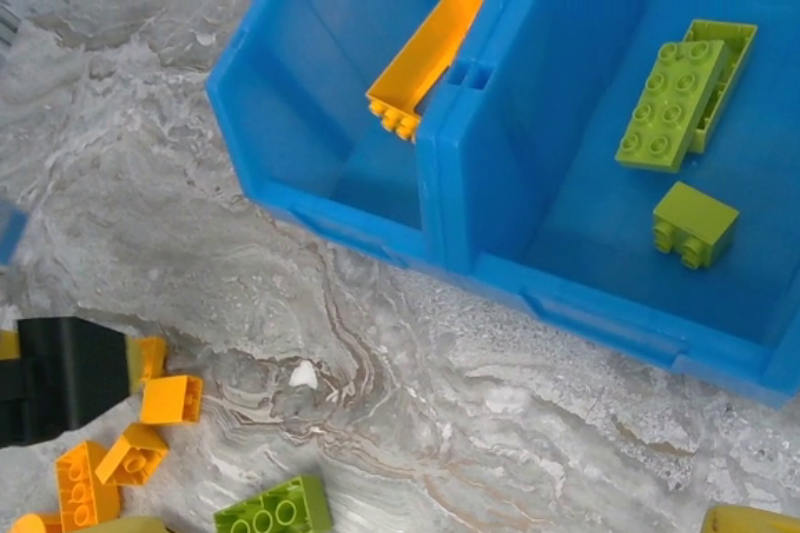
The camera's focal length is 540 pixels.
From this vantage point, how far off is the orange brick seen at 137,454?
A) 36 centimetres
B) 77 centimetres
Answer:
A) 36 centimetres
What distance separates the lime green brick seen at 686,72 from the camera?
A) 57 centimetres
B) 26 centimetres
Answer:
B) 26 centimetres
